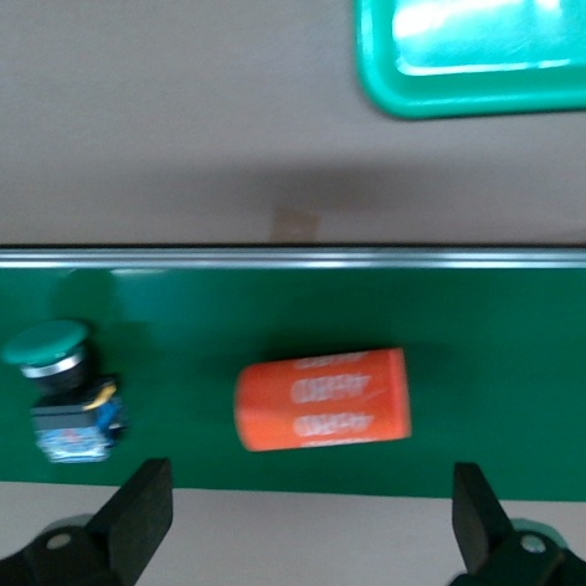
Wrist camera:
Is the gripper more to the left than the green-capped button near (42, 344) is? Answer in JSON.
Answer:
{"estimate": false}
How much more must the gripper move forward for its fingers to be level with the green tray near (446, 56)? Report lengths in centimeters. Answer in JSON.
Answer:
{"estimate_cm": 12.2}
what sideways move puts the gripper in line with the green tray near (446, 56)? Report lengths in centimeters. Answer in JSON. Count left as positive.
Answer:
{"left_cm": -6.6}
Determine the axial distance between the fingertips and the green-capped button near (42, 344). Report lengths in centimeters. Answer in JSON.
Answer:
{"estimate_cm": 9.6}
